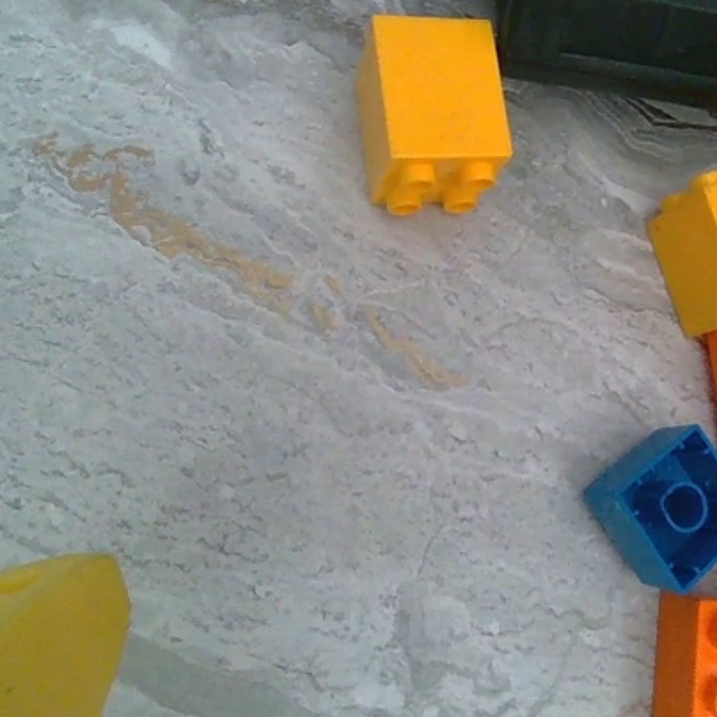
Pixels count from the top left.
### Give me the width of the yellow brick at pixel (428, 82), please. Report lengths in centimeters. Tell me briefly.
roughly 3.9 cm

